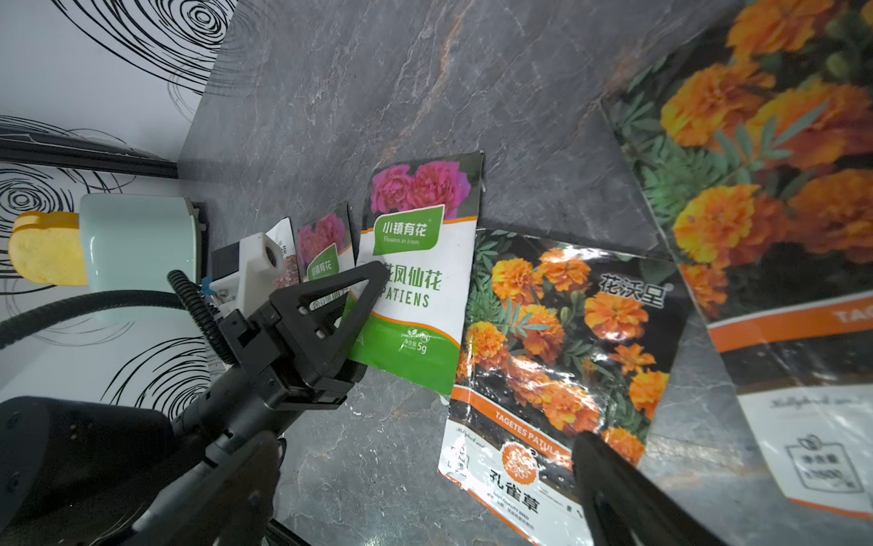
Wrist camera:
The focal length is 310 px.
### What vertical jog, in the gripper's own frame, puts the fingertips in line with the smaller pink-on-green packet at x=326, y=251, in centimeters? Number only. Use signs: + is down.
+3.5

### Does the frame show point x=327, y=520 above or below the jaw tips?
below

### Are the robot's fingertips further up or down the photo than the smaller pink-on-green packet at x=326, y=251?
down

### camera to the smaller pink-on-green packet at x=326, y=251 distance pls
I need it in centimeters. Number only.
31.4

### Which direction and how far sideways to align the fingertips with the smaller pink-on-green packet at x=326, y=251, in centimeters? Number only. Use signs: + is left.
+10.6

